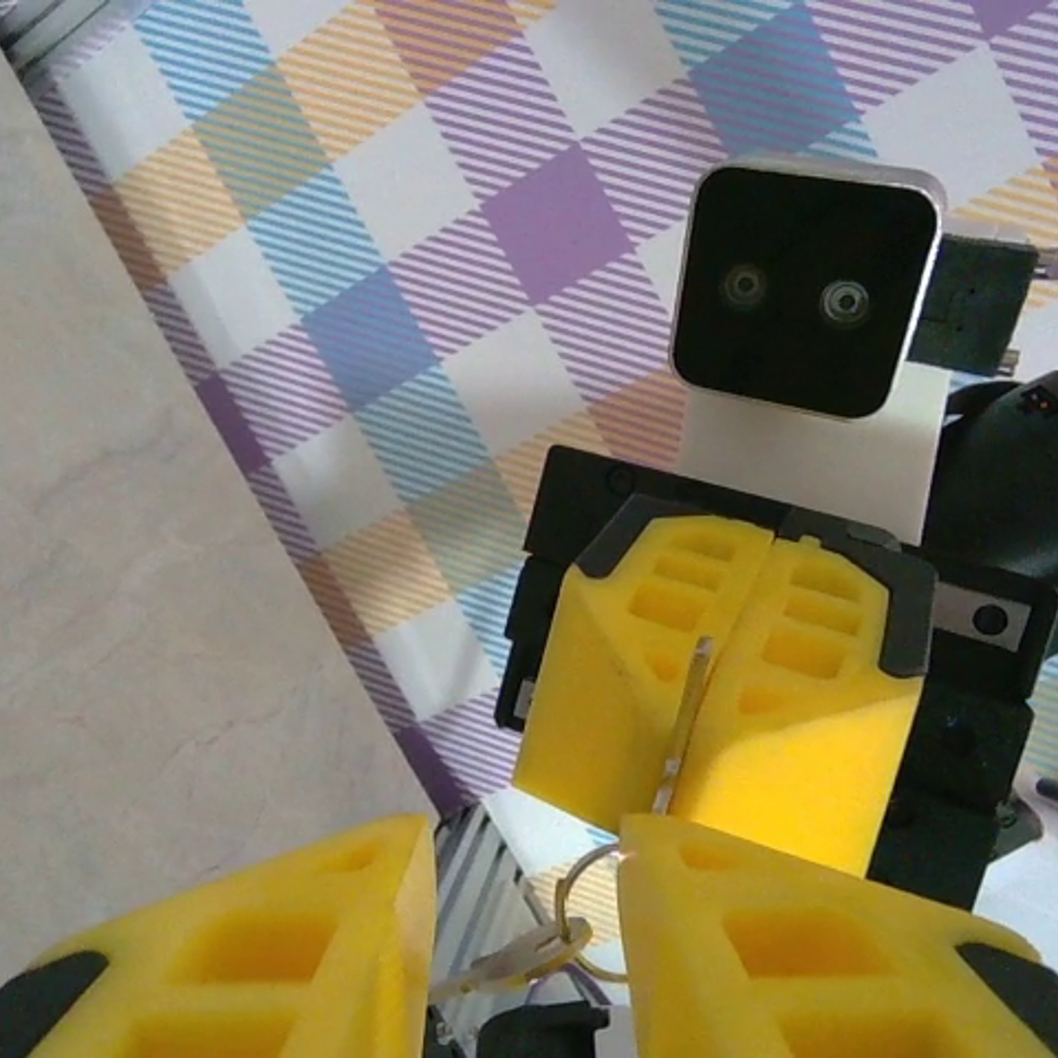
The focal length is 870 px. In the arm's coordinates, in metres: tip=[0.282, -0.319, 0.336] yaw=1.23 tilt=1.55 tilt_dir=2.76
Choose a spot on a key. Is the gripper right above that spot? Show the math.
Key: at (695, 706)
Where the gripper would land: left of the picture
Offset right in the picture ≈ 0.003 m
Offset up in the picture ≈ 0.014 m
Picture right, in the arm's axes = (cos(yaw), sin(yaw)) = (cos(1.23), sin(1.23)) = (0.334, 0.942)
Picture up, in the arm's axes = (-sin(yaw), cos(yaw)) = (-0.942, 0.334)
Move = offset right * picture right + offset up * picture up = 0.003 * (0.334, 0.942) + 0.014 * (-0.942, 0.334) = (-0.012, 0.008) m
Goal = tip + move = (0.282, -0.319) + (-0.012, 0.008) = (0.270, -0.311) m
Distance to move = sqrt((-0.012)^2 + 0.008^2) = 0.014 m
Lined up (within 0.02 m)? 0.014 < 0.02, so yes
